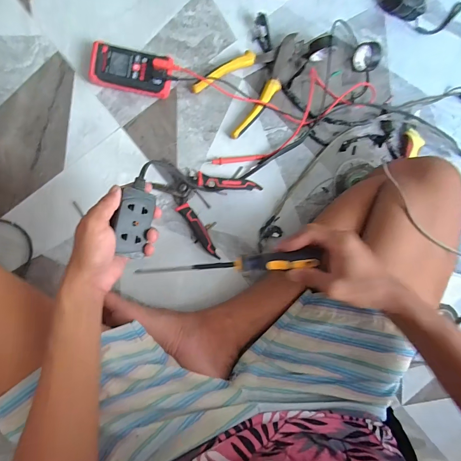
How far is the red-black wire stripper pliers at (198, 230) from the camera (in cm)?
48.8
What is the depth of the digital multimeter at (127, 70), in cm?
47.7
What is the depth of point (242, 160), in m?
0.503
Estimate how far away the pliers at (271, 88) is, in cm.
50.5
